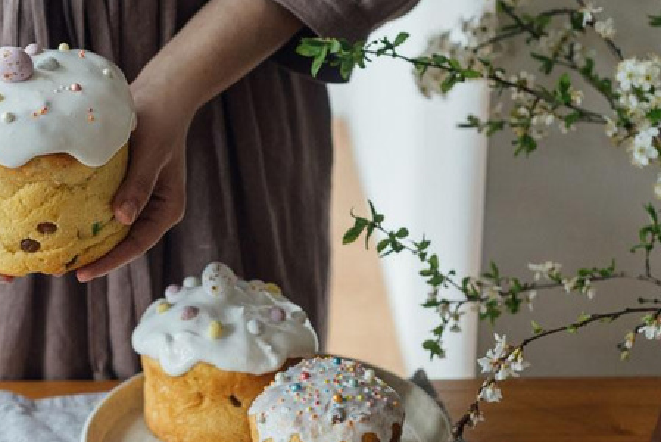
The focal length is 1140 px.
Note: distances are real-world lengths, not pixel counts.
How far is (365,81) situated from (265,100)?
2596mm

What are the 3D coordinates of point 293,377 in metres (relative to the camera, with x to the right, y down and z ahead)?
(-0.04, 0.15, 1.12)

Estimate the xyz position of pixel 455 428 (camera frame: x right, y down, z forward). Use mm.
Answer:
(118, 196, 1077)

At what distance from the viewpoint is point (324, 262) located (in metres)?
1.48

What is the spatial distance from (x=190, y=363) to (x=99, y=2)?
405mm

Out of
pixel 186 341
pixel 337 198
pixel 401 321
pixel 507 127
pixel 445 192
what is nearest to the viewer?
pixel 186 341

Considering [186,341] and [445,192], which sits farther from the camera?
[445,192]

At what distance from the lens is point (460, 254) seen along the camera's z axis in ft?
5.38

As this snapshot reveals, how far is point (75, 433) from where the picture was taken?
4.00 feet

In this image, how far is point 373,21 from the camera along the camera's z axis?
123 centimetres

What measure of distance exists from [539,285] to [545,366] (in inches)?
4.5

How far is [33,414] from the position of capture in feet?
4.09

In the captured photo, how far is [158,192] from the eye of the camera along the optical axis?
110 centimetres

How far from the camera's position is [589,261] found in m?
1.46

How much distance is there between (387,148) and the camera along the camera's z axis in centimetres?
319

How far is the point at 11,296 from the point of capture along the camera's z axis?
132 cm

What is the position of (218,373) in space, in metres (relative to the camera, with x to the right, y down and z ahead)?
(-0.12, 0.16, 1.18)

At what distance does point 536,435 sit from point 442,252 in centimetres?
62

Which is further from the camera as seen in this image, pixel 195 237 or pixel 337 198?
pixel 337 198

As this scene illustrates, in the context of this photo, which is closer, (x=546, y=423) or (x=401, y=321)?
(x=546, y=423)

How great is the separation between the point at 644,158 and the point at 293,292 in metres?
0.50

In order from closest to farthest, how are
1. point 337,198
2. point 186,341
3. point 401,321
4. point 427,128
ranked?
point 186,341 → point 427,128 → point 401,321 → point 337,198

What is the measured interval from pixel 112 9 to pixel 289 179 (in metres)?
0.30
